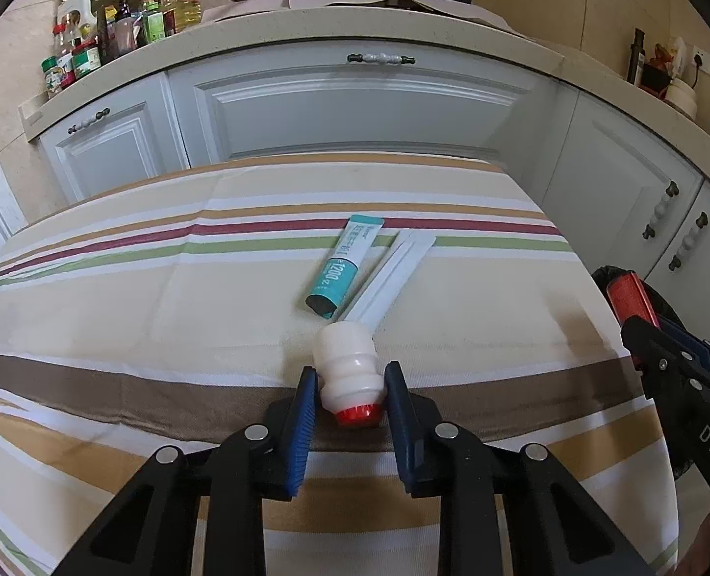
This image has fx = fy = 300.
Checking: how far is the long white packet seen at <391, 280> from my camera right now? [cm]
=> Along the camera's viewing axis, the long white packet seen at <391, 280> is 15.4 cm out.
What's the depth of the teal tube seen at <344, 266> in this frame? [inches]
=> The teal tube seen at <344, 266> sits 6.2 in from the camera.
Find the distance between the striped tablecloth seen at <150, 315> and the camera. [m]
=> The distance from the camera to the striped tablecloth seen at <150, 315> is 0.146 m.
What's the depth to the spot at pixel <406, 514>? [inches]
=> The spot at pixel <406, 514> has a depth from the camera of 3.5 in.
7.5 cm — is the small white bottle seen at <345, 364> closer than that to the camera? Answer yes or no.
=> no
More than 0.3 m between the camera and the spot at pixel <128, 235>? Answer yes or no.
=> no
